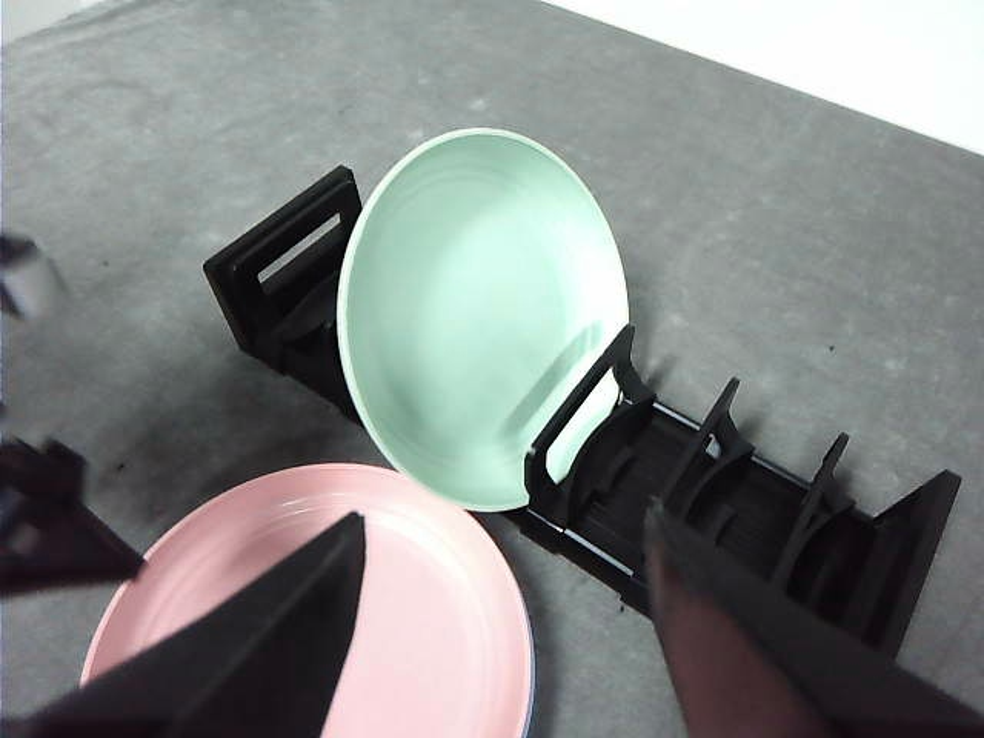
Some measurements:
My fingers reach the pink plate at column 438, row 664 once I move 0.03 meters to the left, 0.19 meters down and 0.16 meters forward.
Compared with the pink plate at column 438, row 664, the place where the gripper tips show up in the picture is higher.
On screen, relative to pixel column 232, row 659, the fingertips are higher.
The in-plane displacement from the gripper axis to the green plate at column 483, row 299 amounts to 0.01 meters to the left and 0.03 meters down.
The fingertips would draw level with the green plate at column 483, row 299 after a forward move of 0.27 meters.
